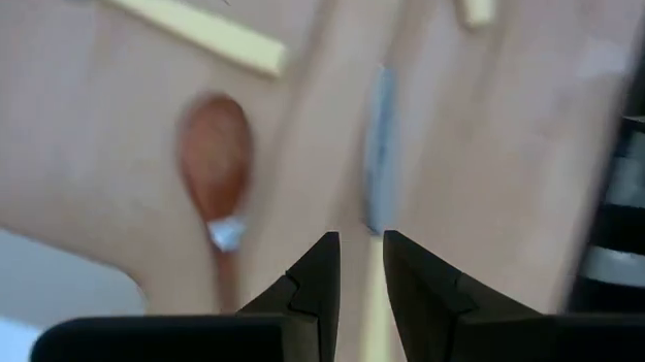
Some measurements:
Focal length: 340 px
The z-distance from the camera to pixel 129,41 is 7.3 in.
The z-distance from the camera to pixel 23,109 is 6.9 in.
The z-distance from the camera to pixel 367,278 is 8.5 in.
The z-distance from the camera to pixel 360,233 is 8.4 in.
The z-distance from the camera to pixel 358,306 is 8.4 in.
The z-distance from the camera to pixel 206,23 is 7.3 in.
